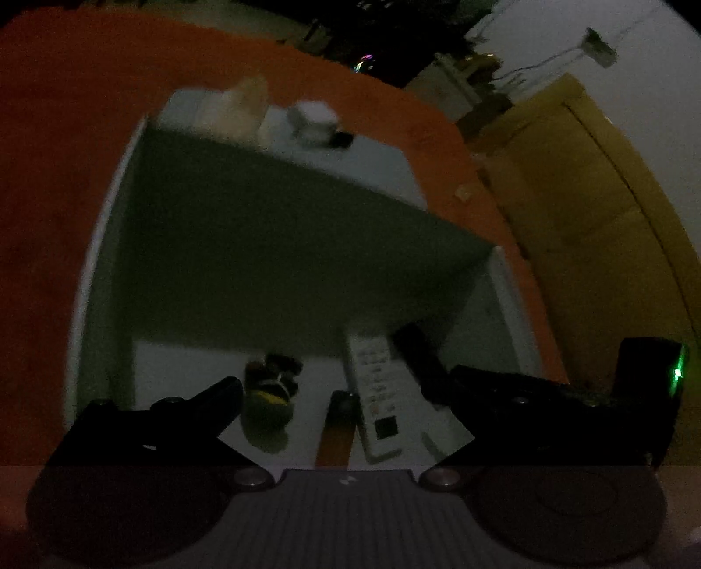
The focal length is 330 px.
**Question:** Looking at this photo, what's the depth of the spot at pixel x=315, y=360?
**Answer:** 28 centimetres

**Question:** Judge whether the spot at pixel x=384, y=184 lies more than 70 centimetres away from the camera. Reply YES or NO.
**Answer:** NO

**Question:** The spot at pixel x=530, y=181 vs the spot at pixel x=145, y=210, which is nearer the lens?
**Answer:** The spot at pixel x=145, y=210

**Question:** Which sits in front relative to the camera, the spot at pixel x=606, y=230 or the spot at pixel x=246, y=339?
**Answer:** The spot at pixel x=246, y=339

